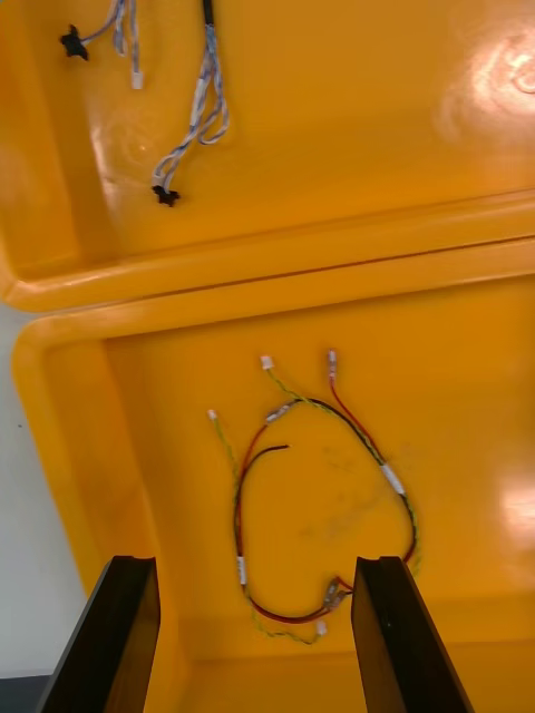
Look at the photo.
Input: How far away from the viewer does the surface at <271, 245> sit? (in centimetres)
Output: 19.0 centimeters
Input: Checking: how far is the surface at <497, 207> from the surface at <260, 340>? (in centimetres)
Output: 13.9 centimeters
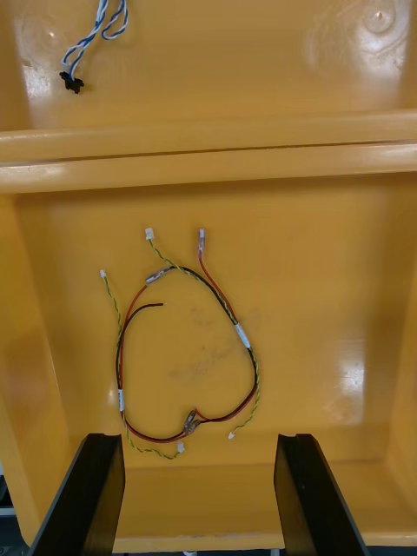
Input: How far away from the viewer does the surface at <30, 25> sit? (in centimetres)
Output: 21.4 centimeters
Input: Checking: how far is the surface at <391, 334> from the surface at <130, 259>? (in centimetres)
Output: 22.3 centimeters
